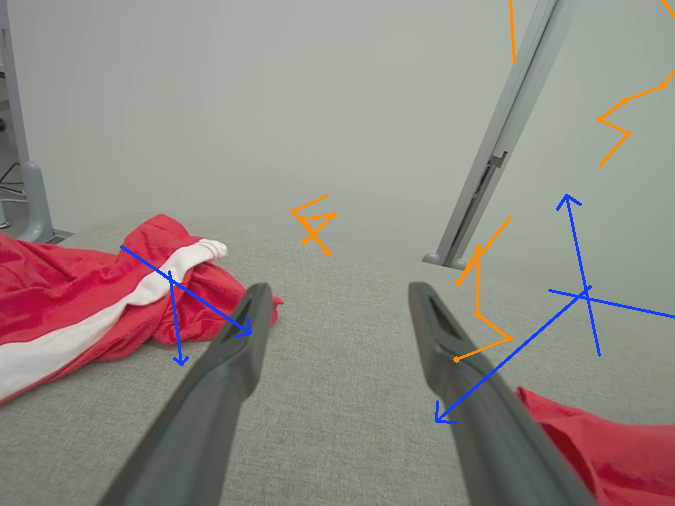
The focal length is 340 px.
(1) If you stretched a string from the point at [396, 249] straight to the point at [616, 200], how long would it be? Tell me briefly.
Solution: About 49.4 centimetres, straight-line.
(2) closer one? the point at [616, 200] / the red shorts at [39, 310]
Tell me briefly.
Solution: That would be the red shorts at [39, 310].
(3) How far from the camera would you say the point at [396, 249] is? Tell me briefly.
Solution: 81.4 centimetres.
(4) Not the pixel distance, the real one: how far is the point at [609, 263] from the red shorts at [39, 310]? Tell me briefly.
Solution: That's roughly 103.1 centimetres.
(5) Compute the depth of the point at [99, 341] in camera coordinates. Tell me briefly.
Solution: It's roughly 21.7 centimetres from the lens.
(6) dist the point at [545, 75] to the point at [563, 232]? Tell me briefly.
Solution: The distance is about 34.1 centimetres.
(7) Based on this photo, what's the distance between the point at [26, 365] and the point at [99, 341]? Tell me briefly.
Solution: roughly 3.8 centimetres
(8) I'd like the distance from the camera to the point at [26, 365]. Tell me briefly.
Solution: 19.3 centimetres from the camera.
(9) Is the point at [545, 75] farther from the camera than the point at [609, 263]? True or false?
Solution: false
